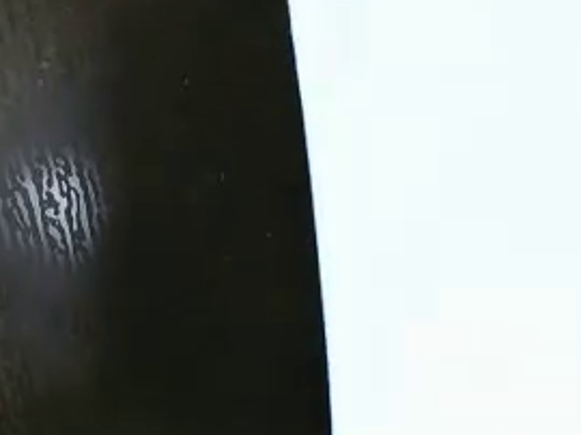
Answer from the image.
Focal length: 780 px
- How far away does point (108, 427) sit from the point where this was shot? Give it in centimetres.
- about 18.1 centimeters
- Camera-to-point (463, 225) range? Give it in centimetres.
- about 21.6 centimeters
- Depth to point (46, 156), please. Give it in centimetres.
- about 16.9 centimeters
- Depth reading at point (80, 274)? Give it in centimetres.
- about 17.5 centimeters
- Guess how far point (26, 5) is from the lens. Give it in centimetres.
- about 16.3 centimeters
